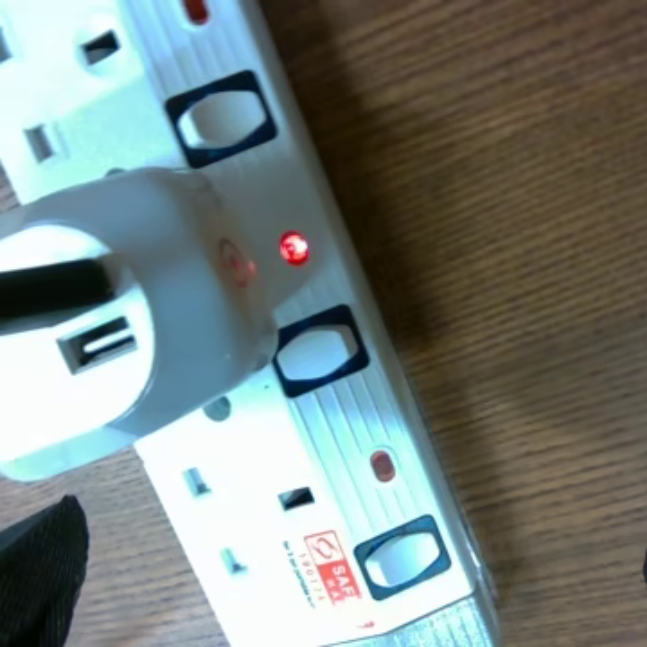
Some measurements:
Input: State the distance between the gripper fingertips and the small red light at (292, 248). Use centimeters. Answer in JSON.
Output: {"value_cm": 6.3}
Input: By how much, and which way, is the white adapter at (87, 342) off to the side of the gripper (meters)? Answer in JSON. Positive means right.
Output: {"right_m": -0.048}
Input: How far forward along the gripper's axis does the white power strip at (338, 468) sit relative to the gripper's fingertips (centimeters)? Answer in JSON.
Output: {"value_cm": 3.6}
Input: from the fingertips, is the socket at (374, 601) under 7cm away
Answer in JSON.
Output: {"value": true}
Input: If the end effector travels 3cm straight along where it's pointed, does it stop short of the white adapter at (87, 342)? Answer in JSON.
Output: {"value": false}
